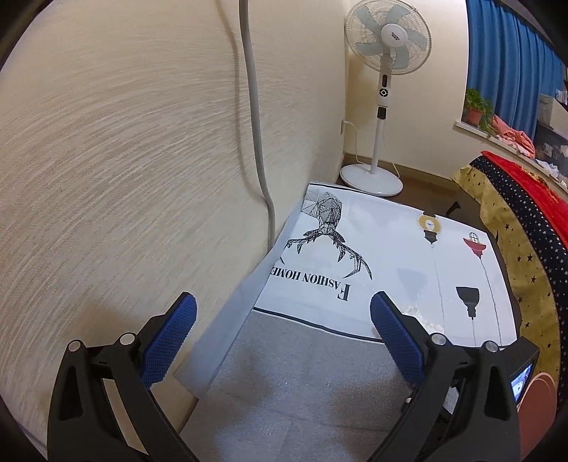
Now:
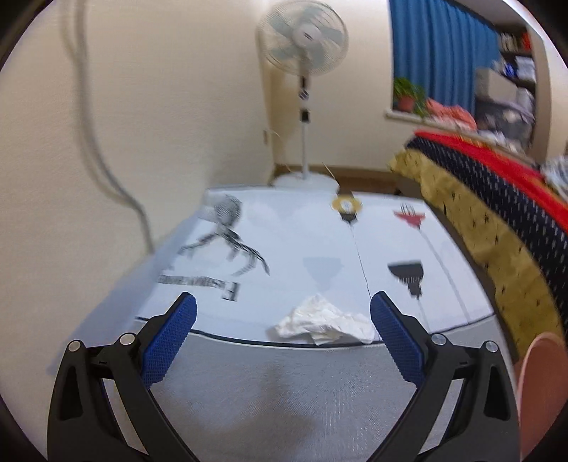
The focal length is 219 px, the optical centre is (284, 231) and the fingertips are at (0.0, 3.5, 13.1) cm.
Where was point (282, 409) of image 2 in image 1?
[378, 394]
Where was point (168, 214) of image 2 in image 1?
[284, 208]
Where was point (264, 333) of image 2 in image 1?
[371, 331]
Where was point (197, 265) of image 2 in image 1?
[312, 263]
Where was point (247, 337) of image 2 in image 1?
[359, 333]
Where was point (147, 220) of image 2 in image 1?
[272, 216]
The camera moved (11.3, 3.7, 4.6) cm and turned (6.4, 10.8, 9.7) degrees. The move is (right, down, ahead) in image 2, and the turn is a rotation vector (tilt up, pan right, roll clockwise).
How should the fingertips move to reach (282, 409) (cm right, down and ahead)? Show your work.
Same point in image 1: (378, 394)
Lens distortion: too large to triangulate
Estimated depth ≈ 14.5 cm
Right of the camera ≈ -0.2 cm
Down from the camera ≈ 15.6 cm
Offset = (right, down, depth) − fingertips = (-0.2, 15.6, 14.5) − (0.0, 3.5, 13.1) = (-0.2, 12.1, 1.4) cm
If I closed now, would that point be between the fingertips? no
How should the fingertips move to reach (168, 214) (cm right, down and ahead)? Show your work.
Same point in image 1: (284, 208)
Lens distortion: too large to triangulate
Estimated depth ≈ 31.4 cm
Right of the camera ≈ -18.6 cm
Down from the camera ≈ -2.8 cm
Offset = (right, down, depth) − fingertips = (-18.6, -2.8, 31.4) − (0.0, 3.5, 13.1) = (-18.6, -6.3, 18.3) cm
If I closed now, would that point be between the fingertips? no
